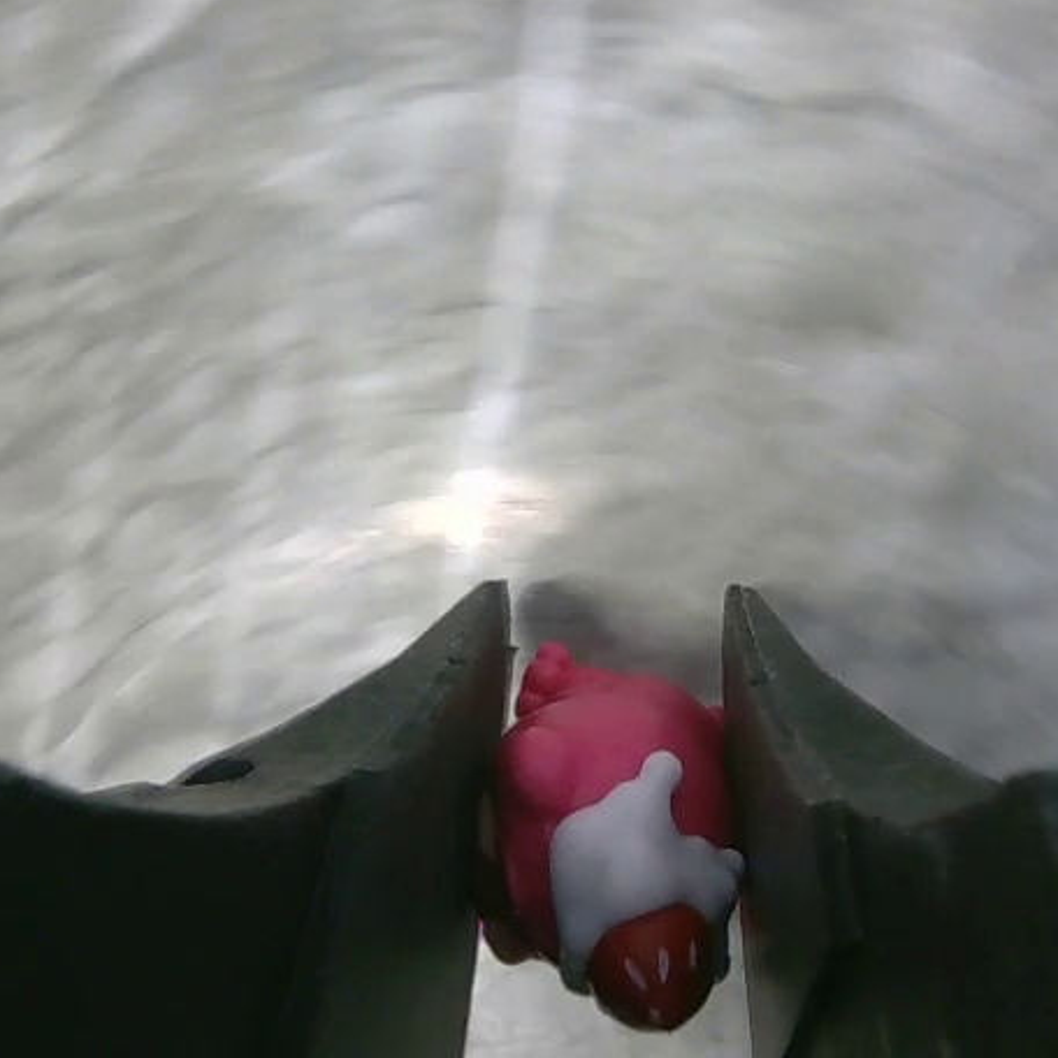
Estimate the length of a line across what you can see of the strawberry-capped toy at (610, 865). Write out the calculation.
True span ≈ 3.9 cm
Edges: (584, 993), (651, 675)
Apparent span = √((651 − 584)² + (993 − 675)²) = 325 px
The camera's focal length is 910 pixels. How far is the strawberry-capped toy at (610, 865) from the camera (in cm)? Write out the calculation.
Depth = focal length × true span ÷ apparent span = 910 × 3.9 ÷ 325 = 10.9 cm
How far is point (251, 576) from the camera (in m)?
0.16
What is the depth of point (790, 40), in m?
0.16
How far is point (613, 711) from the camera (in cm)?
11.4
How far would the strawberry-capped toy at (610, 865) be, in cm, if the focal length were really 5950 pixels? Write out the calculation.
Depth = focal length × true span ÷ apparent span = 5950 × 3.9 ÷ 325 = 71.4 cm
